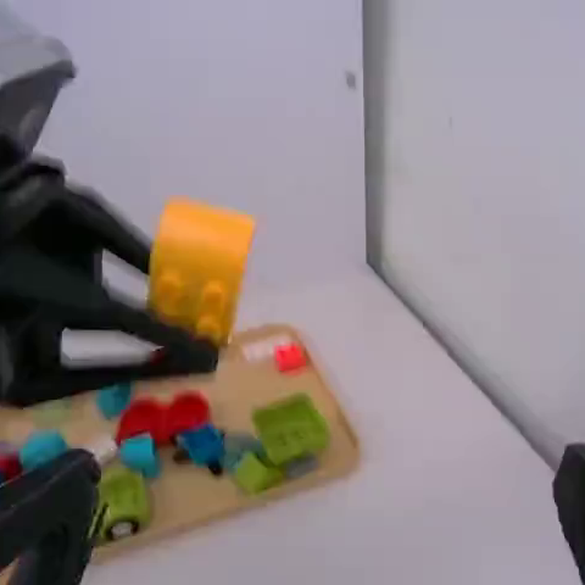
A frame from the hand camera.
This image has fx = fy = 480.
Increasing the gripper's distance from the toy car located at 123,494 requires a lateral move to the right.
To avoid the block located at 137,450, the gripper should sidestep right.
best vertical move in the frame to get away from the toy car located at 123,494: up
